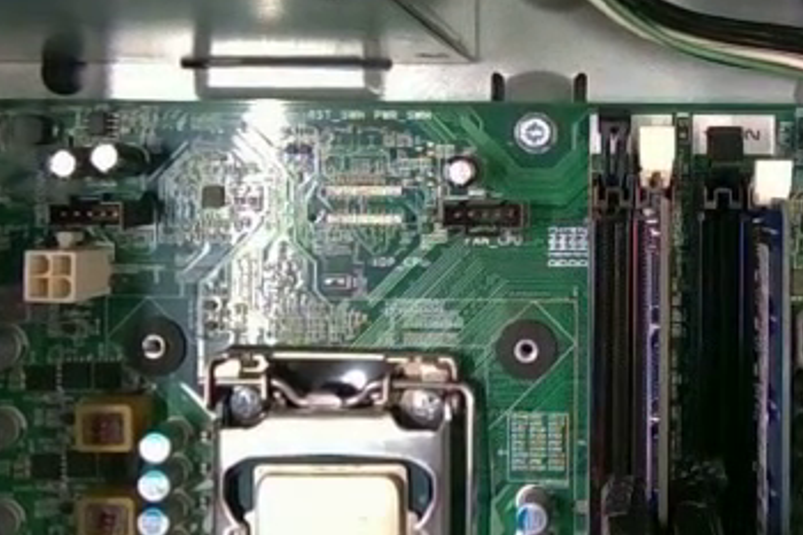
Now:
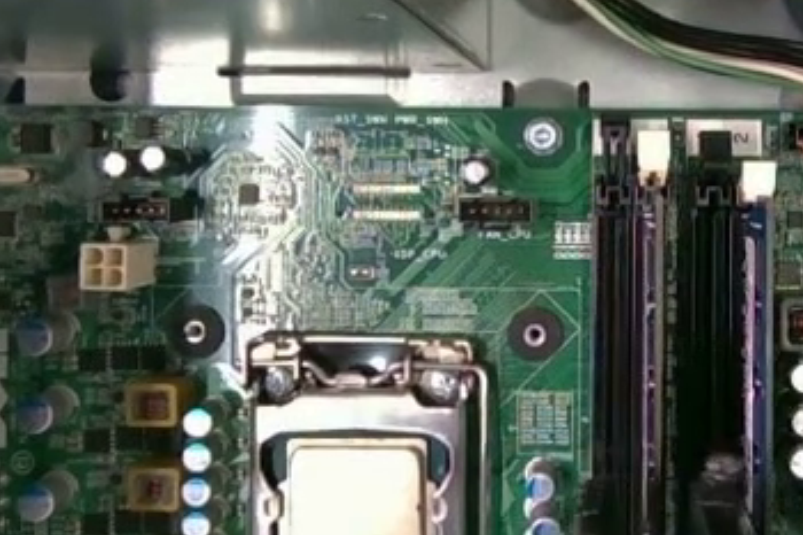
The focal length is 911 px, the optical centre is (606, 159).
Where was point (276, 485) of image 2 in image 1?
[242, 516]
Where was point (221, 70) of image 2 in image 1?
[185, 61]
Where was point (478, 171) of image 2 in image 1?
[464, 170]
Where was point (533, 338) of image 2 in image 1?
[524, 354]
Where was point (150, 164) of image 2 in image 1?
[101, 163]
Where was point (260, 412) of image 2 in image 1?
[225, 435]
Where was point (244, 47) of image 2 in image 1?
[210, 35]
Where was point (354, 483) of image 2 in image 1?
[327, 513]
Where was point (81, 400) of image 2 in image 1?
[28, 422]
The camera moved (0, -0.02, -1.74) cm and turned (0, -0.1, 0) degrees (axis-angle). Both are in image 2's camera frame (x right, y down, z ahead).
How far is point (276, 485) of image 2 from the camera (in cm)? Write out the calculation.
Match in image 1: (242, 516)
Lens distortion: small
Without the rotation = (242, 516) rotated by (0, 0.1, 0) degrees = (244, 516)
Parallax in x = 244 - 276 = -32 px
Pixels from centre = 244 - 606 = -362 px
Depth = (focal length * move right - pixels from centre * move ahead) / parallax = (911 * 0 - (-362) * (-1.74)) / (-32) = (0 - 629.88) / (-32) = -629.88 / (-32) = 19.7 cm
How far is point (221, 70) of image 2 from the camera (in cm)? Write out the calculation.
Match in image 1: (185, 61)
Lens distortion: small
Without the rotation = (185, 61) rotated by (0, 0.1, 0) degrees = (187, 61)
Parallax in x = 187 - 221 = -34 px
Pixels from centre = 187 - 606 = -419 px
Depth = (focal length * move right - pixels from centre * move ahead) / parallax = (911 * 0 - (-419) * (-1.74)) / (-34) = (0 - 729.06) / (-34) = -729.06 / (-34) = 21.4 cm
